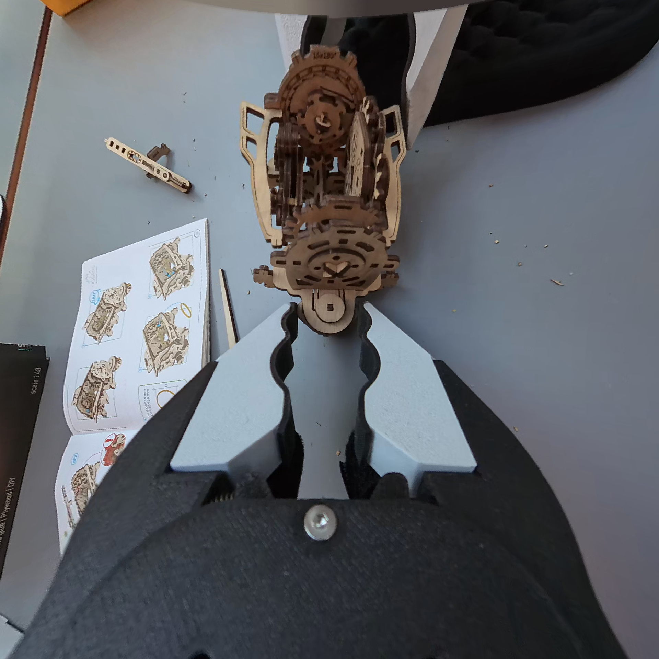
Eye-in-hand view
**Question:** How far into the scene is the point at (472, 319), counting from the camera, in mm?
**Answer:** 143 mm

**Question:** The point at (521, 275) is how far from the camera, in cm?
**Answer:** 13.9 cm

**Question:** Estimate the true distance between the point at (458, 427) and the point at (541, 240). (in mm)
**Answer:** 120 mm

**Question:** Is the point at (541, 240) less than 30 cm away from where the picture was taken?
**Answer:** Yes

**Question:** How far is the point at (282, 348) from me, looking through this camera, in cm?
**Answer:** 10.2 cm

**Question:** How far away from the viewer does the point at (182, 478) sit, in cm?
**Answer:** 6.1 cm

